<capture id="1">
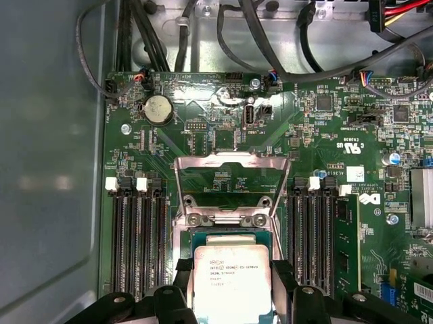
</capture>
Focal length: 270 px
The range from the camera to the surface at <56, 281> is 0.14 m.
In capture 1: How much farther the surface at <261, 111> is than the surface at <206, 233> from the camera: 0.04 m.
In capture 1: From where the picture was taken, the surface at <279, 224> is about 0.19 m away.
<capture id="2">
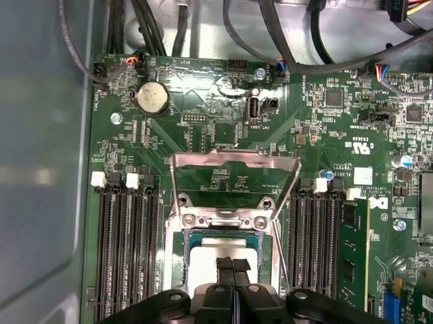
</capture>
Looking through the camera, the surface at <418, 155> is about 0.18 m away.
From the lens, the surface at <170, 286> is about 0.17 m away.
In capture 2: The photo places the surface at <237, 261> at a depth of 0.15 m.
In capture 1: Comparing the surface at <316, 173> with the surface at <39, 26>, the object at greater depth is the surface at <316, 173>.
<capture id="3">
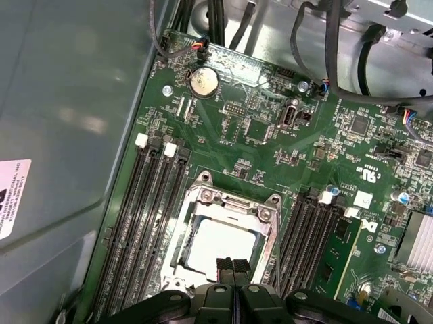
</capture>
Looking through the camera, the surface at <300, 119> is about 0.19 m away.
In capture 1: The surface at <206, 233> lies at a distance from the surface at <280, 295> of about 0.05 m.
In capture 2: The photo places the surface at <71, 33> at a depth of 0.15 m.
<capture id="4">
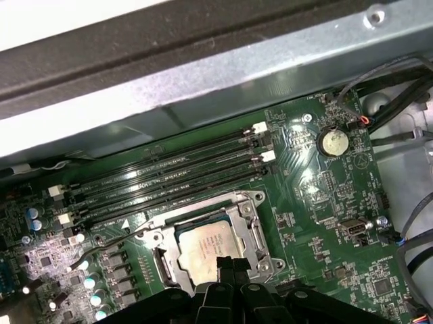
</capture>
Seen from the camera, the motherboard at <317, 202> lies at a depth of 0.21 m.
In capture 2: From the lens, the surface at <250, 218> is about 0.17 m away.
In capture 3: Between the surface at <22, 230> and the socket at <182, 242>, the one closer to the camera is the surface at <22, 230>.
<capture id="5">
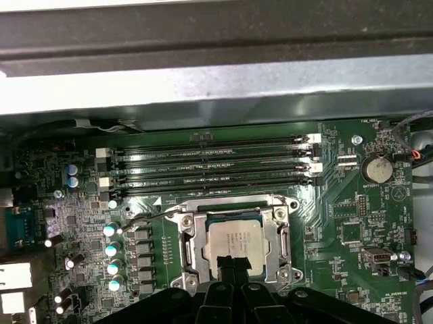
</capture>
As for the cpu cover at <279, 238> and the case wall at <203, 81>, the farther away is the cpu cover.
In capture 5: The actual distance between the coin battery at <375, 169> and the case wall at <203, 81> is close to 0.19 m.
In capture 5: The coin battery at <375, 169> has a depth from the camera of 0.20 m.
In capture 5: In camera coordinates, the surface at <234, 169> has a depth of 0.20 m.
